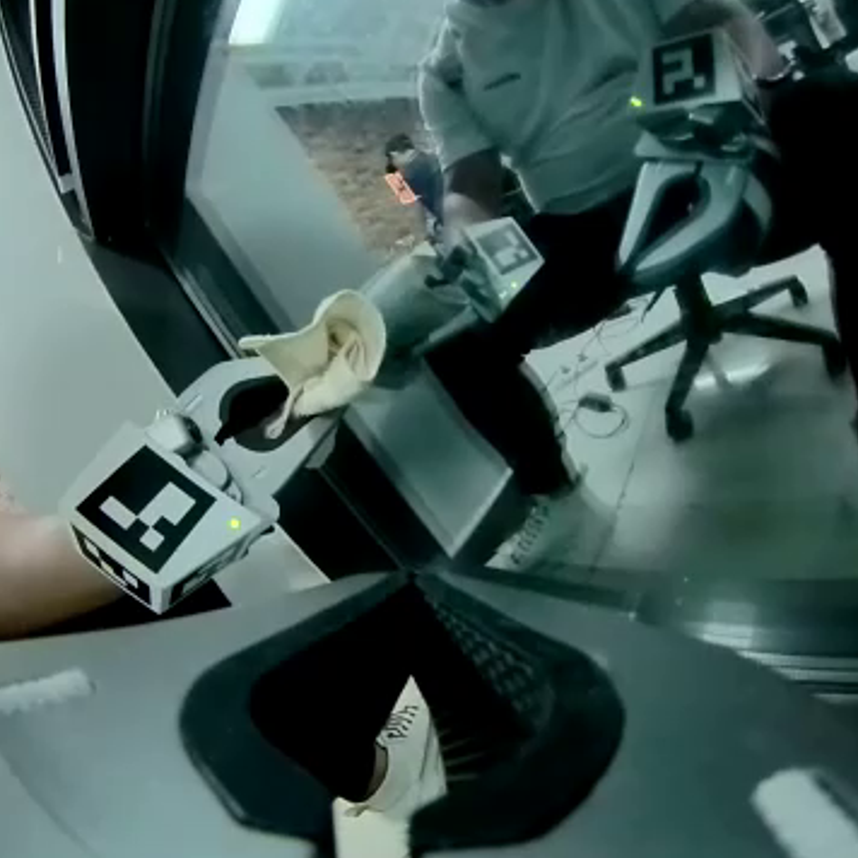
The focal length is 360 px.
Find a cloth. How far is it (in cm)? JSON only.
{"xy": [326, 362], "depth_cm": 23.4}
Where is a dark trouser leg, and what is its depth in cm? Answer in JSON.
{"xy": [480, 367], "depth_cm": 60.0}
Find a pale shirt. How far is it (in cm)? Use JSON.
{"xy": [545, 63], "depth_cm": 42.4}
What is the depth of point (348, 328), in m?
0.222
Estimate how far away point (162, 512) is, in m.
0.151
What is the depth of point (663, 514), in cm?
57.6
